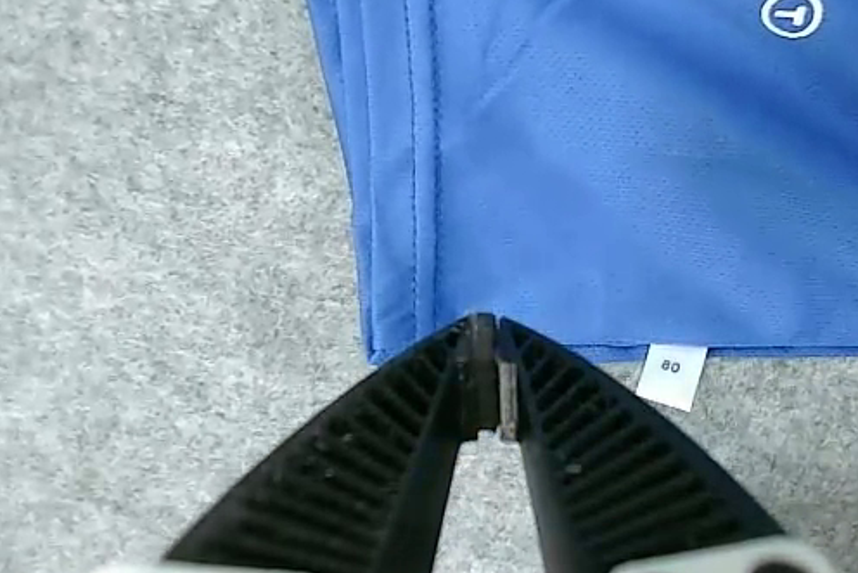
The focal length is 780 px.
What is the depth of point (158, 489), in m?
0.231
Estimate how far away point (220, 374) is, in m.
0.218
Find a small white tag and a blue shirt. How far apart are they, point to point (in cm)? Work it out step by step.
Small white tag: pixel (672, 376), depth ~ 20.8 cm
Blue shirt: pixel (685, 115), depth ~ 18.9 cm
Difference in the image plane ~ 6.7 cm
Depth difference = 20.8 - 18.9 = 1.9 cm
Distance = sqrt(difference in the image plane**2 + depth difference**2) = sqrt(6.7**2 + 1.9**2) = 7.0 cm
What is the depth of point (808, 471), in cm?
21.3
